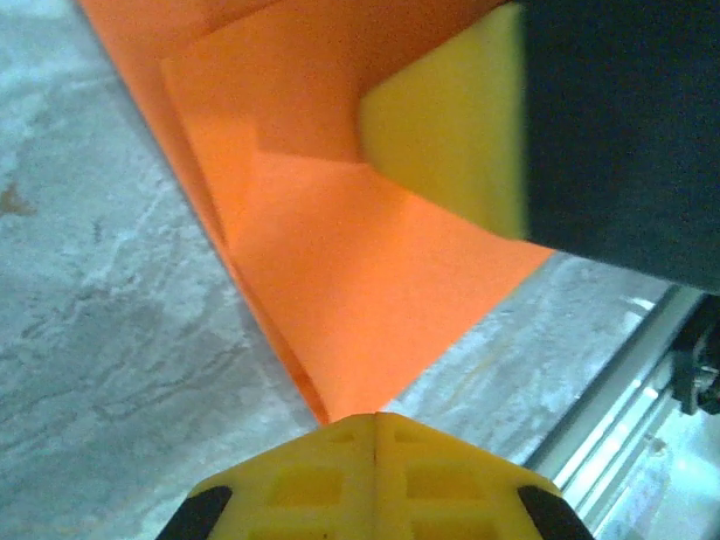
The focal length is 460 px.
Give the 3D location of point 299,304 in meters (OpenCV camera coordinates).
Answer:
(-0.013, 0.007, 0.100)

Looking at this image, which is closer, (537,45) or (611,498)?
(537,45)

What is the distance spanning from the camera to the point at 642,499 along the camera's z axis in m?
0.299

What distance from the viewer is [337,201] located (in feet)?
0.325

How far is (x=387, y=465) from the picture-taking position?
0.227ft

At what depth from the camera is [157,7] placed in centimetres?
7.0

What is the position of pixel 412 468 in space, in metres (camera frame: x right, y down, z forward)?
(0.008, 0.030, 0.070)

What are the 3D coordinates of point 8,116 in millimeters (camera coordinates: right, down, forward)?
(-49, -21, 64)

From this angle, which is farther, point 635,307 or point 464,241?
point 635,307

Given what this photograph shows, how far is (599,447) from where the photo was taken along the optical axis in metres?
0.232

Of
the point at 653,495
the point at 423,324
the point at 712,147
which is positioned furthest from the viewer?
the point at 653,495

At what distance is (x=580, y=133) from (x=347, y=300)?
0.061 m

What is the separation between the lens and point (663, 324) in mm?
243

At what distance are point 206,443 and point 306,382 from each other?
0.081ft

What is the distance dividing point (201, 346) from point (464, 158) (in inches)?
2.38

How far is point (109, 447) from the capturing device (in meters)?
0.084

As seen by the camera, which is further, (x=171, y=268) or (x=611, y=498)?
(x=611, y=498)

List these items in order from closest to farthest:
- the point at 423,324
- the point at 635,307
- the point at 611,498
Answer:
the point at 423,324
the point at 635,307
the point at 611,498

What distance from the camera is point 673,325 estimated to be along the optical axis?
252mm

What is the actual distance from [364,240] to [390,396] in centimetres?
4.7

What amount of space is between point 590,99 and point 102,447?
0.099 m

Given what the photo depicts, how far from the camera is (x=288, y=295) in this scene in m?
0.098
